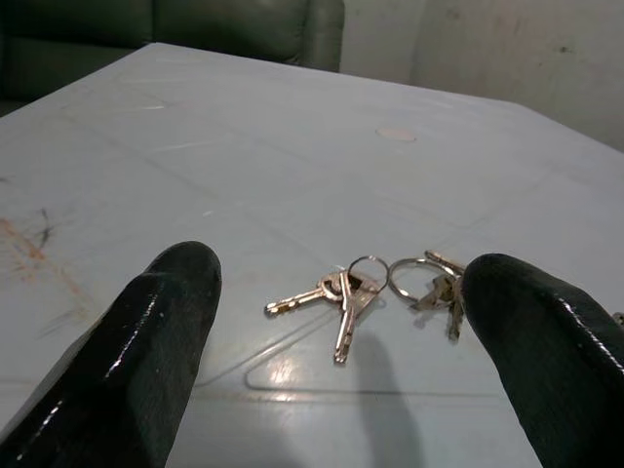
| camera range to point [388, 395] | 159 millimeters. |
| camera proximity point [511, 341] vs point [80, 205] | Point [511, 341]. |
| point [546, 304] or point [373, 161] in front | Point [546, 304]. |
| range to point [586, 298] | 72 millimeters. |
| depth of point [253, 170] | 324 millimeters. |
